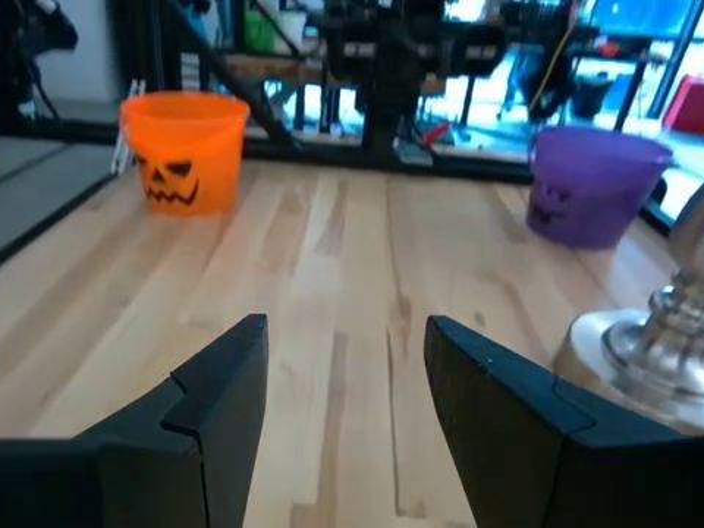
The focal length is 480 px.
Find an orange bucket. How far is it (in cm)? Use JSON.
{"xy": [189, 154], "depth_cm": 52.1}
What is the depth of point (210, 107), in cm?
62.1
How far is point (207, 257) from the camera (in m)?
0.475
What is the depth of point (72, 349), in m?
0.348
